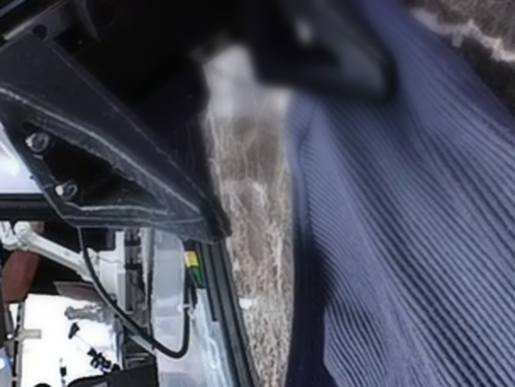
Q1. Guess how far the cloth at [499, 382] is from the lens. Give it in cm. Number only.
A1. 10.7

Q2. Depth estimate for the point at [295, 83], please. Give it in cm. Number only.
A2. 19.0

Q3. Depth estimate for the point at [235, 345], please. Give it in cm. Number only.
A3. 36.8

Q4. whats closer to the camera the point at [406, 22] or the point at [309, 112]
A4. point at [406, 22]

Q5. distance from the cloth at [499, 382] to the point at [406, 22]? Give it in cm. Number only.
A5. 9.2

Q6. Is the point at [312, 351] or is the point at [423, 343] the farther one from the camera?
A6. point at [312, 351]

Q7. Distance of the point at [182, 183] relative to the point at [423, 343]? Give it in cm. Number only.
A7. 6.8

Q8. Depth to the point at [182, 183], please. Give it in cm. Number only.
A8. 13.5

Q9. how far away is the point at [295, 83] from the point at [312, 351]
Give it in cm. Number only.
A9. 9.2

